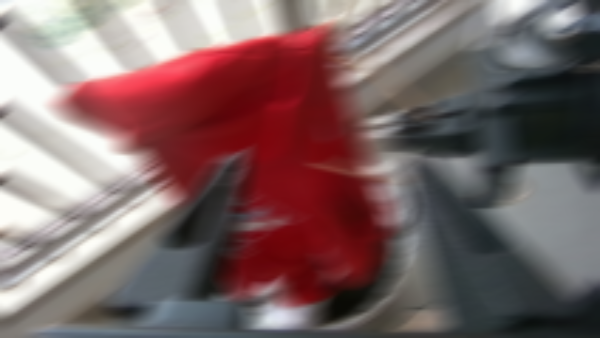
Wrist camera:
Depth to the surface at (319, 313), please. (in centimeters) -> 67.8
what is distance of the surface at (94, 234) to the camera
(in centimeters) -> 91.0
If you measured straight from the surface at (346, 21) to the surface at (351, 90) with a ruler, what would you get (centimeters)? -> 23.9
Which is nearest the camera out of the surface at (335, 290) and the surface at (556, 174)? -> surface at (335, 290)
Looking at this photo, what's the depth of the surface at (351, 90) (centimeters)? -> 105.4
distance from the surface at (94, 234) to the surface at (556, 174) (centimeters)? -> 149.4
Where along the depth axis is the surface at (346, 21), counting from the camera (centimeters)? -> 105.6
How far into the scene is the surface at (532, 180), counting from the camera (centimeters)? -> 102.4
